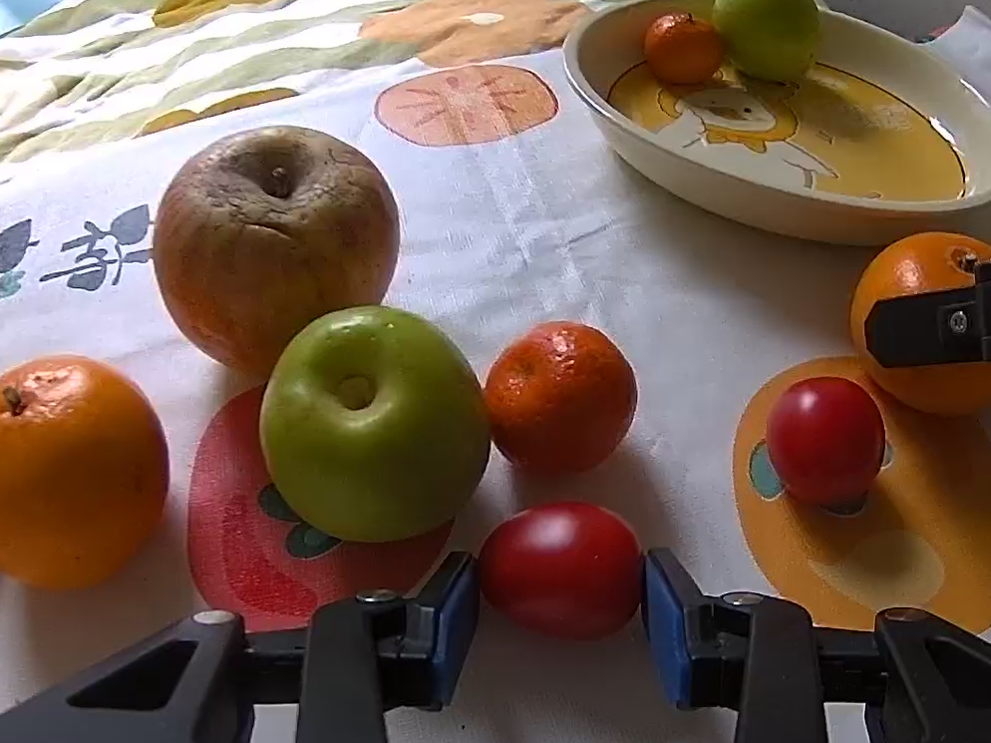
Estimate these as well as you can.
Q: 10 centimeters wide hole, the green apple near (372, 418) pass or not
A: Yes
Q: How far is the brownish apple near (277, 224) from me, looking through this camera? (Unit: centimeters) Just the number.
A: 17.0
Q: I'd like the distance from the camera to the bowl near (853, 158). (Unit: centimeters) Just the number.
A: 28.9
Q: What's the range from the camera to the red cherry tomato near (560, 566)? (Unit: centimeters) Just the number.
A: 14.0
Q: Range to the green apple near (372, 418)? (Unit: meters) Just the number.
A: 0.148
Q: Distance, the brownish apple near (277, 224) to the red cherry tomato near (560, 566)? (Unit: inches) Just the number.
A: 4.2
